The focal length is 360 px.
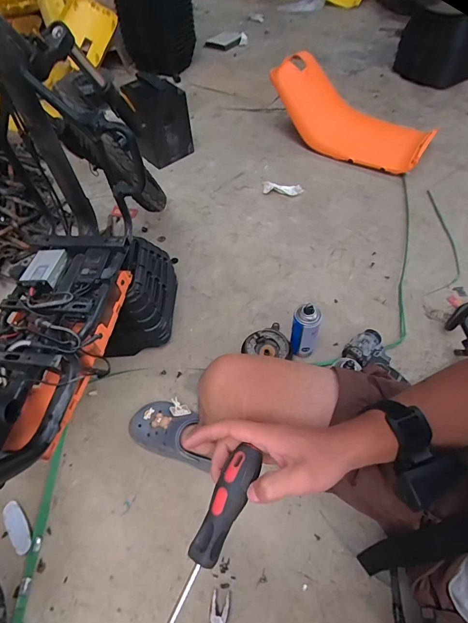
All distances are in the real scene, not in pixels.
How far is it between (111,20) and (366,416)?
2.465m

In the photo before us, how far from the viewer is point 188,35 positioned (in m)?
1.949

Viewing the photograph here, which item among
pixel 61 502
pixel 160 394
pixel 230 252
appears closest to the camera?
pixel 61 502

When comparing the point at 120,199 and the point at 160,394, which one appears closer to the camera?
the point at 120,199

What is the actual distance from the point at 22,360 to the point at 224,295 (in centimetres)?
57.0

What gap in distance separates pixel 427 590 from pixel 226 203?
4.033 ft

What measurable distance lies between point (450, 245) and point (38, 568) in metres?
1.384

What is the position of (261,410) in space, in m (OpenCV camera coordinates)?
(0.031, 0.111, 0.409)

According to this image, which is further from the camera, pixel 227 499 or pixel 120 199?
pixel 120 199

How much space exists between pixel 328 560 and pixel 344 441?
0.507 meters

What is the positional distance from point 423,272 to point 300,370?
0.847m

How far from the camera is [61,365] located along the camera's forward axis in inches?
25.64

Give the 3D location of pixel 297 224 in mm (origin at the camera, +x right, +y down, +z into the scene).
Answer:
(218, -300, 1262)

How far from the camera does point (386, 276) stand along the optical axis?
1.113m

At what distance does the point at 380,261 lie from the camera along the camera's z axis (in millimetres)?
1146

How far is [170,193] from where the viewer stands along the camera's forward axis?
1381 millimetres

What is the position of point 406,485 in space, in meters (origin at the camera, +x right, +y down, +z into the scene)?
(0.164, 0.165, 0.347)

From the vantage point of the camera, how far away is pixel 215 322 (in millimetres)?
1027

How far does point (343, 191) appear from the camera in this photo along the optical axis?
4.467 feet

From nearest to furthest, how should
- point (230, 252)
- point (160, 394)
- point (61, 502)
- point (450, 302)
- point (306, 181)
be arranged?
point (61, 502) → point (160, 394) → point (450, 302) → point (230, 252) → point (306, 181)

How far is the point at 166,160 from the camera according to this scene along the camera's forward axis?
1.501 m

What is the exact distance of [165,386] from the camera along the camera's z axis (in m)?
0.919
